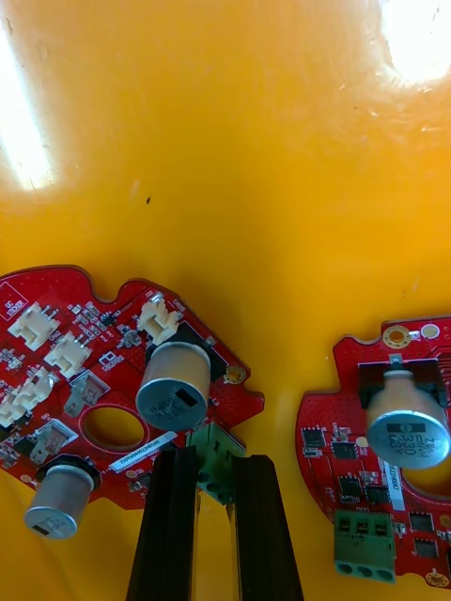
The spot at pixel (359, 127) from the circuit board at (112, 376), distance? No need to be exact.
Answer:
approx. 9cm
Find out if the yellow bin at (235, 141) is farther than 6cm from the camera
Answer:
yes
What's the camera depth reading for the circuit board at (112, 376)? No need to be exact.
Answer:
approx. 10cm
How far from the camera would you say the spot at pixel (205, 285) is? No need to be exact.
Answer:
approx. 9cm
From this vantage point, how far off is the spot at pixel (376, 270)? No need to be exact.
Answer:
approx. 9cm
